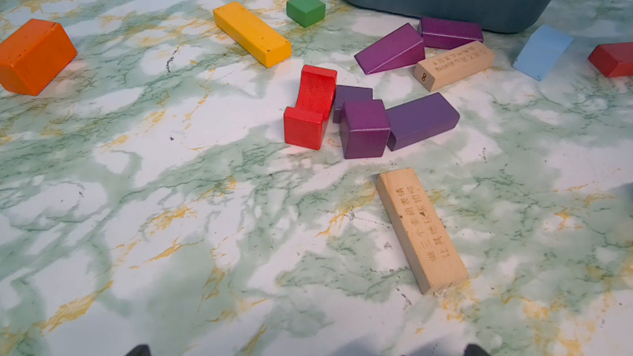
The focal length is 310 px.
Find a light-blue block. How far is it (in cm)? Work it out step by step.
Location: (540, 51)
Endpoints: (527, 41), (556, 61)
Span in pixels = √((556 - 527)² + (61 - 41)²) = 35 px
Actual span ≈ 3.0 cm
Depth = focal length · actual span / span in pixels = 310 · 3.0 / 35 = 26.6 cm
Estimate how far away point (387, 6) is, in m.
0.344
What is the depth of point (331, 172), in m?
0.233
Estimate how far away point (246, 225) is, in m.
0.208
